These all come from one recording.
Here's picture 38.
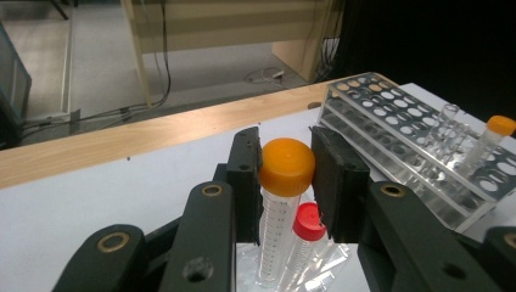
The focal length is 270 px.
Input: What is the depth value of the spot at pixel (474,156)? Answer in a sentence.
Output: From the viewpoint of this photo, the spot at pixel (474,156) is 28.7cm away.
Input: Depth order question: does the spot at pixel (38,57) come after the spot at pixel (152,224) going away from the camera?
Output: yes
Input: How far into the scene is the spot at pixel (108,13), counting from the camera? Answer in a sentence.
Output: Seen from the camera, the spot at pixel (108,13) lies at a depth of 286.0cm.
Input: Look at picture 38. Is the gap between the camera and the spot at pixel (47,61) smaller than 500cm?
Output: yes
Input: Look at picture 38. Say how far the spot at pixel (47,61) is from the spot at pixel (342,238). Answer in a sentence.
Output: The actual distance between the spot at pixel (47,61) and the spot at pixel (342,238) is close to 250.9cm.
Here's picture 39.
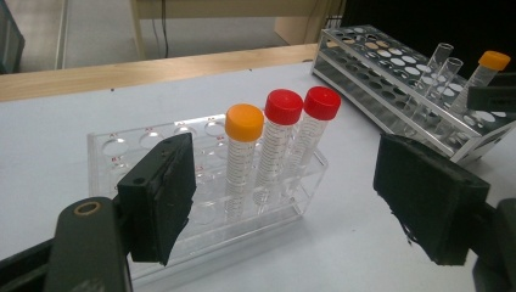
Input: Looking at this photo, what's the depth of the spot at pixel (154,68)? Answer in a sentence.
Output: The range from the camera to the spot at pixel (154,68) is 42.2cm.
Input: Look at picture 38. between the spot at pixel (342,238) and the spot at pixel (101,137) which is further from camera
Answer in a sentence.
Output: Between the spot at pixel (342,238) and the spot at pixel (101,137), the one lying at greater depth is the spot at pixel (101,137).
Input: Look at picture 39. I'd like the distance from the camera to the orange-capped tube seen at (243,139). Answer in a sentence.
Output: The orange-capped tube seen at (243,139) is at a depth of 14.2cm.
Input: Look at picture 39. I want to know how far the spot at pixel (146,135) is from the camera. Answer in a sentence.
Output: Relative to the camera, the spot at pixel (146,135) sits at a depth of 19.4cm.
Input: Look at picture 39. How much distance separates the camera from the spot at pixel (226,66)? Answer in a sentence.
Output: Relative to the camera, the spot at pixel (226,66) sits at a depth of 45.8cm.
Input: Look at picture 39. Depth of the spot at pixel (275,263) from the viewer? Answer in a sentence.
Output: The camera depth at the spot at pixel (275,263) is 21.0cm.
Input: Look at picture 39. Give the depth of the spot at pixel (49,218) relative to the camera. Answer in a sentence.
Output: The estimated depth of the spot at pixel (49,218) from the camera is 21.0cm.
